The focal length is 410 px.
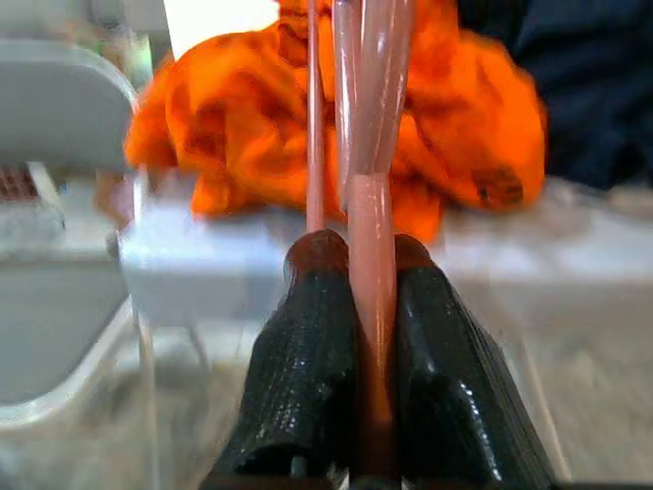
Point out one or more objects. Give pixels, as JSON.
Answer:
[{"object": "hanger", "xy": [372, 204]}]

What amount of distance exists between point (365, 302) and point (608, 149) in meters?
0.261

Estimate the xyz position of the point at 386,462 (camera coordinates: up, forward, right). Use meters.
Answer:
(-0.034, 0.063, 0.009)

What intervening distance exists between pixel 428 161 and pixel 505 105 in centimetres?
5.0

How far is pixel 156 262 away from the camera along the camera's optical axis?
209 mm

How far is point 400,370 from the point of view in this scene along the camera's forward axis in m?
0.064

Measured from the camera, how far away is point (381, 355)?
67mm

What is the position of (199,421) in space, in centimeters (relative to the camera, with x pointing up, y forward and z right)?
(-39.9, 91.5, -28.5)

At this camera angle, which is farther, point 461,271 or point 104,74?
point 104,74

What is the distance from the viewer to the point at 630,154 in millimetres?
255

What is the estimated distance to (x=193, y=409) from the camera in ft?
3.080

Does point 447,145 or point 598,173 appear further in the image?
point 598,173

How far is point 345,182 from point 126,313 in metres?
0.649

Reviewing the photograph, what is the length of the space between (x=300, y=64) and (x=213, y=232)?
0.320 ft

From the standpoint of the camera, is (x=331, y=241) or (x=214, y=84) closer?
(x=331, y=241)

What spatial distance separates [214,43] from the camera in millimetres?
208

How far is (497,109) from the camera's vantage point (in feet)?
0.667

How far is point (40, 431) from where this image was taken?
493 millimetres
